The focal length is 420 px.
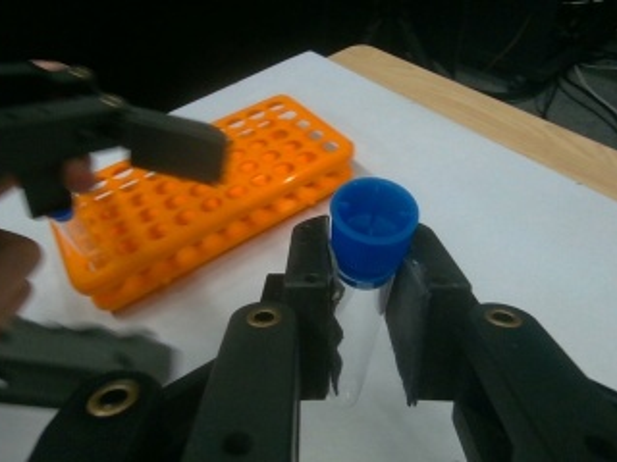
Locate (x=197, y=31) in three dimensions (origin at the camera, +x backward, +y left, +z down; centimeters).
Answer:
(-107.1, 28.3, -51.0)

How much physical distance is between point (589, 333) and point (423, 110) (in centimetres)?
28.7

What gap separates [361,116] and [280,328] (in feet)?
1.426

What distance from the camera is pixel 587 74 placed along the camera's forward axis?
163.3cm

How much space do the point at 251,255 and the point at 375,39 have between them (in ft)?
4.595

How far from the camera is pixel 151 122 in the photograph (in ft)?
0.528

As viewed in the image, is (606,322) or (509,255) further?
(509,255)

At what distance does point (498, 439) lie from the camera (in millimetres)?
61

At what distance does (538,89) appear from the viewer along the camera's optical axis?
1559 mm

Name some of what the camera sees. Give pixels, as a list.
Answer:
- blue cap [373,224]

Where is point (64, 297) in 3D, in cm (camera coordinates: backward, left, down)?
(-34.1, 19.7, 5.4)

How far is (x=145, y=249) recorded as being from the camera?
0.303m

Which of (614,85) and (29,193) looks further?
(614,85)

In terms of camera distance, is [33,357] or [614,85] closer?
[33,357]

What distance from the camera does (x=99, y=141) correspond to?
0.158 meters

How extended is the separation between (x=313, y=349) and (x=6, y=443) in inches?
11.53

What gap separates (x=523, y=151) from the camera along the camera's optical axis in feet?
1.423

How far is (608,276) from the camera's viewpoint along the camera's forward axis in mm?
299
